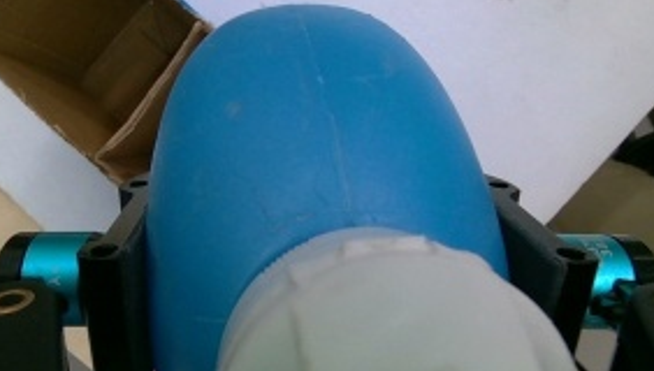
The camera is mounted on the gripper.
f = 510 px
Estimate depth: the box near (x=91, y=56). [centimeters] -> 40.4 centimeters
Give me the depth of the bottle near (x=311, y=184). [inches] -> 3.1 inches
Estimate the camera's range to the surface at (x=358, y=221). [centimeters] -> 7.7 centimeters
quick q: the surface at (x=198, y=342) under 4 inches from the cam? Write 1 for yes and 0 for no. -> 1
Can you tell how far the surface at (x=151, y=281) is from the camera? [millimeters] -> 84 millimeters
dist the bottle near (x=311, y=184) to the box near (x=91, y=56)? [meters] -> 0.393 meters
